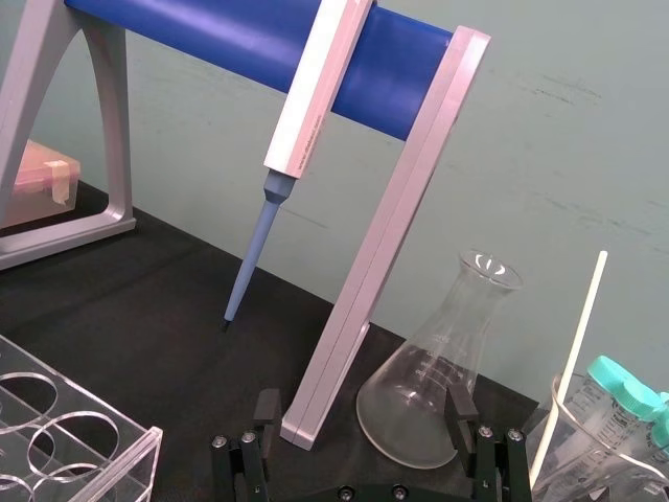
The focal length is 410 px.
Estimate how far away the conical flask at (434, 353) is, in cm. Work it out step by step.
Actual size ≈ 15.5 cm
Edge pixels: (393, 458), (475, 250)
Size in pixels = √((475 - 393)² + (458 - 250)²) = 224 px
Distance = focal length × actual size / size in pixels = 410 × 15.5 / 224 = 28.4 cm
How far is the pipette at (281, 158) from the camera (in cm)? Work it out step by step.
Actual size ≈ 2.3 cm
Edge pixels: (268, 153), (305, 168)
Size in pixels = √((305 - 268)² + (168 - 153)²) = 40 px
Distance = focal length × actual size / size in pixels = 410 × 2.3 / 40 = 23.6 cm
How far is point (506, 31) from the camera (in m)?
0.53
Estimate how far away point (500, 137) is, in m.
0.57
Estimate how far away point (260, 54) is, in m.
0.26
